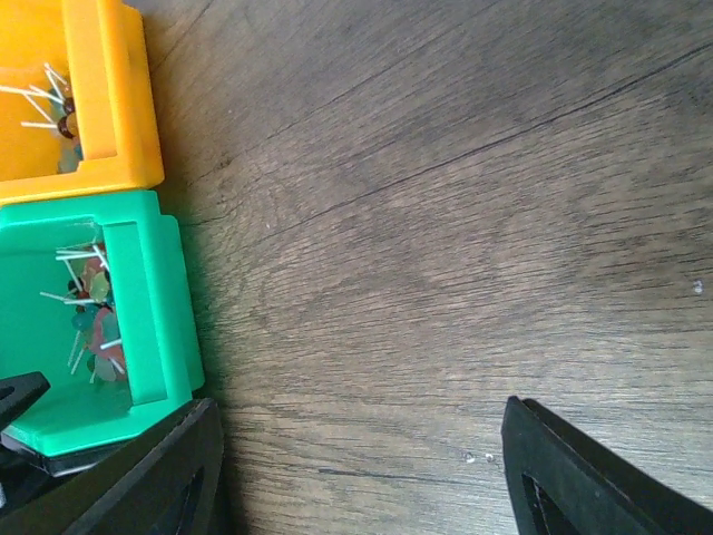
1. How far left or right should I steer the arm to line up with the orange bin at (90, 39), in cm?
Left: 13.5 cm.
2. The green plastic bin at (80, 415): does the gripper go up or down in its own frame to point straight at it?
Down.
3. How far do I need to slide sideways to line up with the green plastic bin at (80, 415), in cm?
Left: 15.0 cm.
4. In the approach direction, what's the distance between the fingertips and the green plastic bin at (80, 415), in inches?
4.0 in.
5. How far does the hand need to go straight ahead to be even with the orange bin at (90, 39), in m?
0.168 m.
